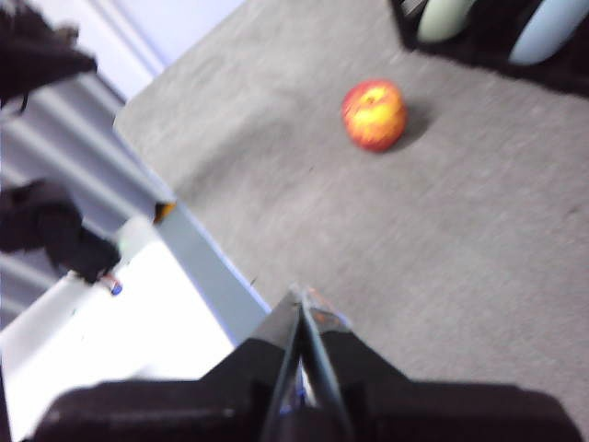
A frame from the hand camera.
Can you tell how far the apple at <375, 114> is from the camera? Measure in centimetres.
43.8 centimeters.
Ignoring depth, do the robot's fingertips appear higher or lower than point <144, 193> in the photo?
Lower.
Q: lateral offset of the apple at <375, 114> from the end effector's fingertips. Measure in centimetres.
7.9 centimeters right.
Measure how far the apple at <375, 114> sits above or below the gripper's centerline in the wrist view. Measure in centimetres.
1.7 centimeters up.
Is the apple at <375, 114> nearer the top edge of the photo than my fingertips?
Yes.
